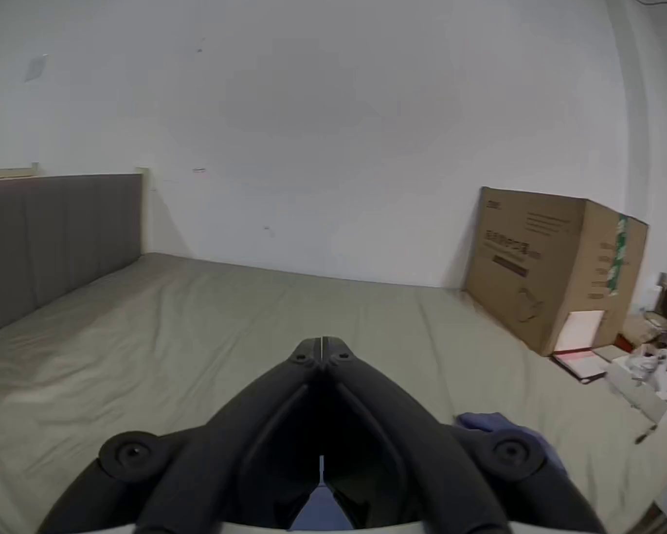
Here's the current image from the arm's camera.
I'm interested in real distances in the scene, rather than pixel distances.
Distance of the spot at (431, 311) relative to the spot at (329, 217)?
Around 55.1 centimetres.
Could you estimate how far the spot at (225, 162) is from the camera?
Close to 102.7 centimetres.
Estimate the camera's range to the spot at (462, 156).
Maybe 109.7 centimetres.
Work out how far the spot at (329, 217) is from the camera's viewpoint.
Looks like 113.3 centimetres.
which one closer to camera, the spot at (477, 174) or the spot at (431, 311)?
The spot at (431, 311) is the nearer one.
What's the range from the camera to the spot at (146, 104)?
The depth is 90.1 centimetres.
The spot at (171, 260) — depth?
105.9 centimetres from the camera.
